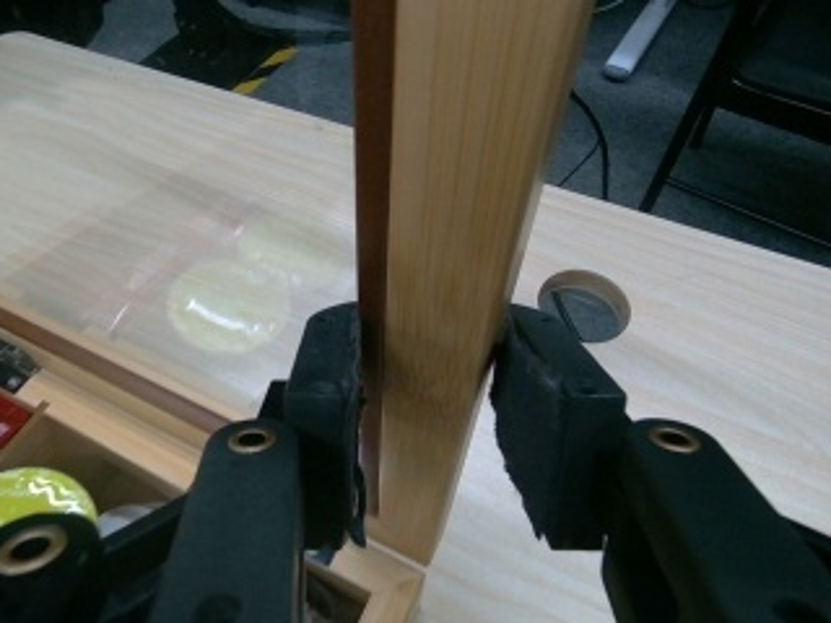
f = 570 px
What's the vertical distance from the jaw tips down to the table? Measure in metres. roughly 0.164 metres
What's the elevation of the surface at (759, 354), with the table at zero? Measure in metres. roughly 0.000 metres
